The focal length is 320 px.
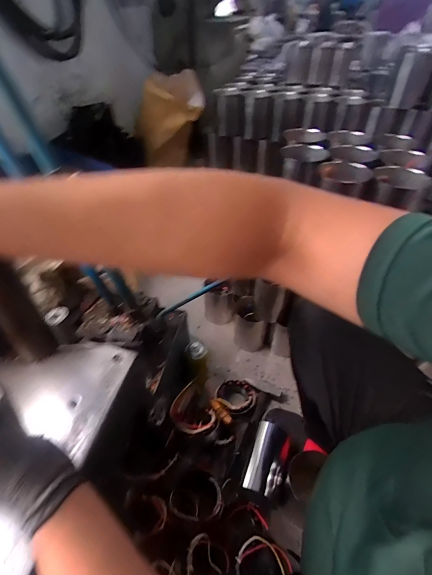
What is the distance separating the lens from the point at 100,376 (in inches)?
22.73

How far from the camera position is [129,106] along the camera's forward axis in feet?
6.401

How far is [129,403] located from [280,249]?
25.81 inches

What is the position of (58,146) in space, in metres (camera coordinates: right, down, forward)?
(-0.616, -0.553, 1.256)

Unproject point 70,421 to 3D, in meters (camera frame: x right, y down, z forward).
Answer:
(-0.235, 0.216, 0.517)

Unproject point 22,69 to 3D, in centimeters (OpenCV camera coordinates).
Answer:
(-75.9, -85.7, 125.9)

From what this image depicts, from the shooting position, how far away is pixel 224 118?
139.5cm

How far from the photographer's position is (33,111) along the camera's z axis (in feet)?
4.484

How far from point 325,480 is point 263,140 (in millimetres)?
1345

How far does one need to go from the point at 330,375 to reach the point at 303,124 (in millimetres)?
1136

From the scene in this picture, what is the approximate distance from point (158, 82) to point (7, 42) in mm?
647

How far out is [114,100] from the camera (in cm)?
185.6

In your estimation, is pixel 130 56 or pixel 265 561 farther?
pixel 130 56

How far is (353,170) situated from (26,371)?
2.734 feet

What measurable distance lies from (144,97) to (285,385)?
5.142 ft

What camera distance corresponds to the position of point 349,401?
0.547 meters

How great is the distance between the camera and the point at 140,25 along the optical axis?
168.6 centimetres

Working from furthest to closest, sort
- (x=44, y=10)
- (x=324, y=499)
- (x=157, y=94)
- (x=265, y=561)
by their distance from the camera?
(x=157, y=94)
(x=44, y=10)
(x=265, y=561)
(x=324, y=499)

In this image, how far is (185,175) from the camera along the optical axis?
247mm

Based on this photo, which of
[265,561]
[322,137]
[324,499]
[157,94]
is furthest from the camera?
[157,94]

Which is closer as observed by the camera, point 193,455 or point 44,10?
point 193,455

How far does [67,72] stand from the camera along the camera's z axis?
1622mm

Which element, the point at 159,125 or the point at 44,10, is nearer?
the point at 44,10
